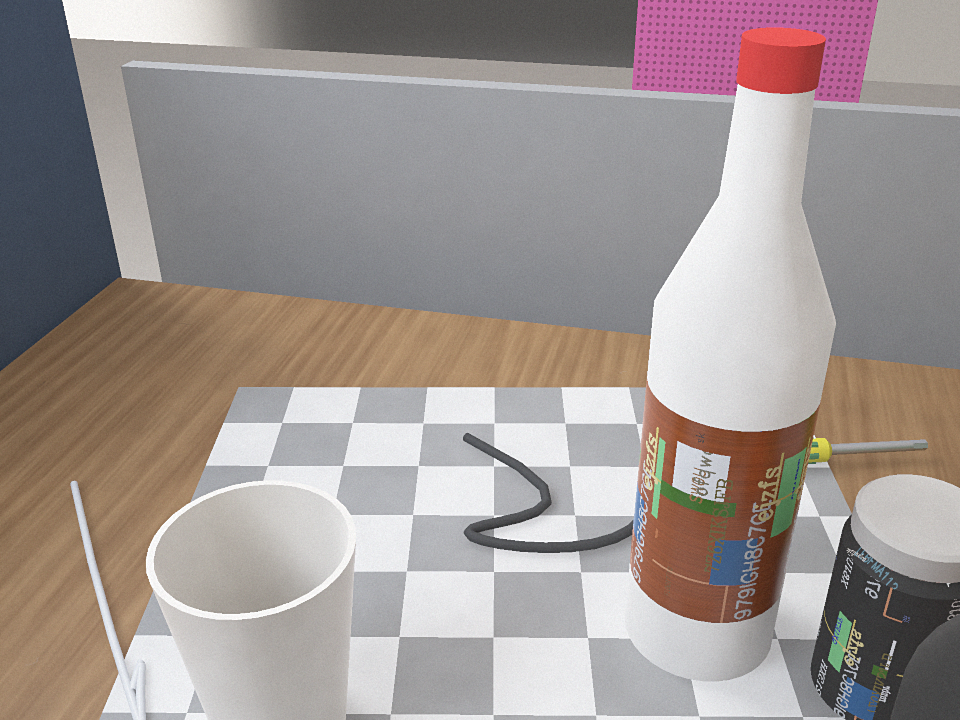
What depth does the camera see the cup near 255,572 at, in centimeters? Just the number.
46.1
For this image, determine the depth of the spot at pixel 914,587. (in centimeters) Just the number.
40.9
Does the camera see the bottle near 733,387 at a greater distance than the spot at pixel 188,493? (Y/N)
N
